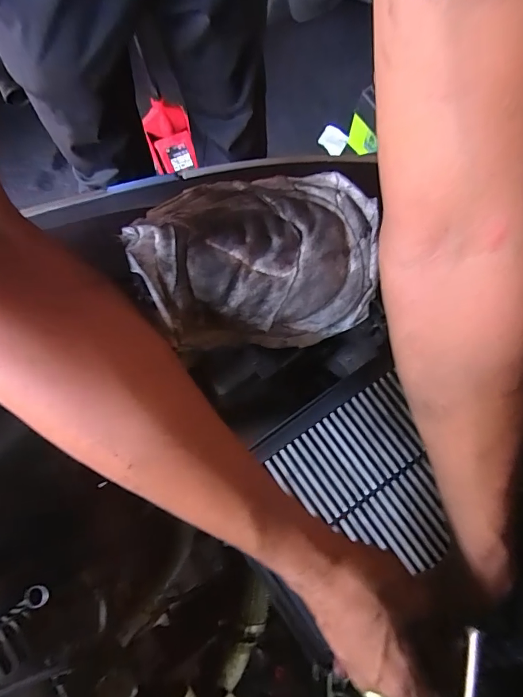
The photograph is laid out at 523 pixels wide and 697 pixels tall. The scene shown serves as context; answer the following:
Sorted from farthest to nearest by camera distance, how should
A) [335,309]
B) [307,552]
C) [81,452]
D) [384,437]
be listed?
[384,437], [335,309], [307,552], [81,452]

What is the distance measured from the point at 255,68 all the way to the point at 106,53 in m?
0.244

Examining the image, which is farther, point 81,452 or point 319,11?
point 319,11

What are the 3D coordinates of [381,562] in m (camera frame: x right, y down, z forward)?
(0.078, 0.139, 0.275)

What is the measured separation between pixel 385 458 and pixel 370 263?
8.04 inches

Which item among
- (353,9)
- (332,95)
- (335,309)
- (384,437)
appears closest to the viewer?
(335,309)

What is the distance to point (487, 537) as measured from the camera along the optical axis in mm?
293

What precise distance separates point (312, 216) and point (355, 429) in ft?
0.693

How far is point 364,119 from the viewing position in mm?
1577

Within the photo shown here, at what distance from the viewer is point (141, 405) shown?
226mm

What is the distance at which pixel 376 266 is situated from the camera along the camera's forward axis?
28.3 centimetres

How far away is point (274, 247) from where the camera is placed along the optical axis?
27.8cm

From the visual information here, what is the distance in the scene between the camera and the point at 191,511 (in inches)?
9.59

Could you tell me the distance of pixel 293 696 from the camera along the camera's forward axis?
69.0 cm

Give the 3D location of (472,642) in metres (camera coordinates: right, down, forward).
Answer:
(0.111, 0.155, 0.223)

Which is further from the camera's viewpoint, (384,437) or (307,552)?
(384,437)

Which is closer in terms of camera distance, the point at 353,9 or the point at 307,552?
the point at 307,552

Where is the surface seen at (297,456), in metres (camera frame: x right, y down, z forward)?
(0.035, 0.102, 0.402)

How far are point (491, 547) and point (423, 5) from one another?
31.7 cm

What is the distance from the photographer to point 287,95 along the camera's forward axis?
1.741 m

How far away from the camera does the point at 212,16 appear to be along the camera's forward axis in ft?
1.839

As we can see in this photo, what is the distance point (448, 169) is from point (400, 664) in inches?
10.91

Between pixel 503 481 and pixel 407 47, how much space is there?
25.3cm
